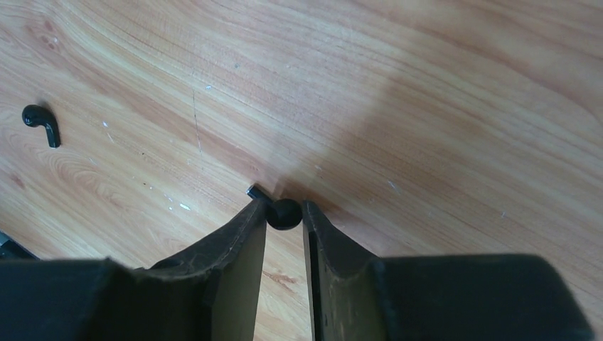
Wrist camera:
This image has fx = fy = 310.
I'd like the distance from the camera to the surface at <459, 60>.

9.9 centimeters, roughly.

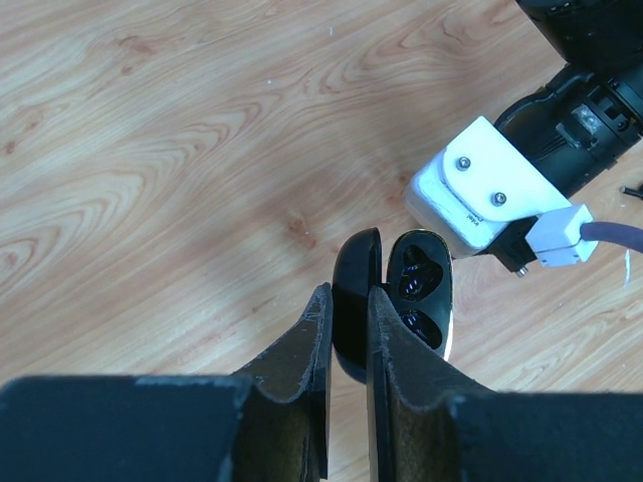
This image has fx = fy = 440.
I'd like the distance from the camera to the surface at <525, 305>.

35.4 centimeters, roughly.

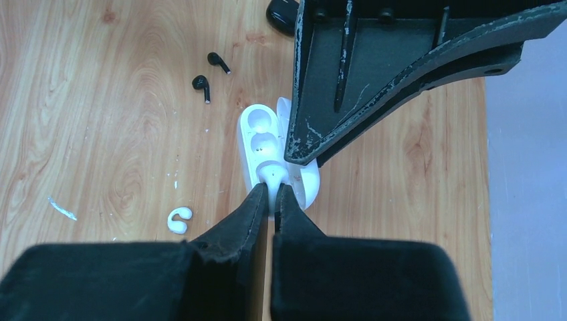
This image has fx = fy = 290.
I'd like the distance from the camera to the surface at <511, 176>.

45.3 centimeters, roughly.

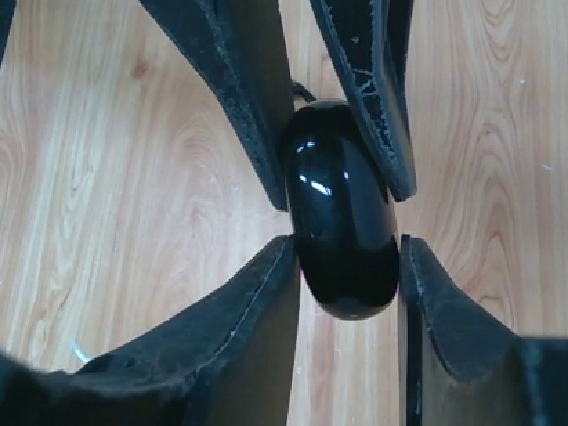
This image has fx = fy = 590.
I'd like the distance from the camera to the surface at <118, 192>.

43.7 centimeters, roughly.

